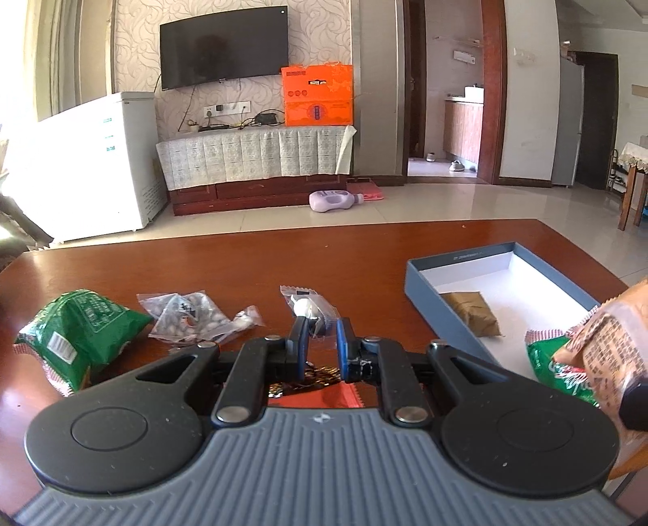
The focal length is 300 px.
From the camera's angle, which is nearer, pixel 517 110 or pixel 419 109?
pixel 517 110

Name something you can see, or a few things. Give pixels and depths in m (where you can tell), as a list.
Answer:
- red packet (324, 396): 0.206 m
- small clear packet (310, 308)
- dark red wooden table (283, 259): 0.413 m
- green bag (77, 331): 0.199 m

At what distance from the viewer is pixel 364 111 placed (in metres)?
2.08

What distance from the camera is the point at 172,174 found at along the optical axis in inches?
68.34

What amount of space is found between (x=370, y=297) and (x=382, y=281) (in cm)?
3.9

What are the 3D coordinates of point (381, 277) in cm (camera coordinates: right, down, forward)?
(7.1, 3.1, 37.0)

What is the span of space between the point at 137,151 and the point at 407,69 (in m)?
2.02

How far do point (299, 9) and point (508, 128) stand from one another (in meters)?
2.12

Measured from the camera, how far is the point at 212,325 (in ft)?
0.87

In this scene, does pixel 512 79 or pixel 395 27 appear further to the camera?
pixel 512 79

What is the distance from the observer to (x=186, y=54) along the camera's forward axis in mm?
1643

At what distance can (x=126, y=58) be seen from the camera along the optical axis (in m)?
1.59

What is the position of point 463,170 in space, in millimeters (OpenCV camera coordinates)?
(1588, -934, 3081)

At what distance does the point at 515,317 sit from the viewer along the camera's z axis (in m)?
0.27

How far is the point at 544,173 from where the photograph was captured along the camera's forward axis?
256.2 cm

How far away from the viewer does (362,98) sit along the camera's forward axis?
202.9 centimetres

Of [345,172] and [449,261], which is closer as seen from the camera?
[449,261]

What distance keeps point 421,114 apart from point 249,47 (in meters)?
2.43
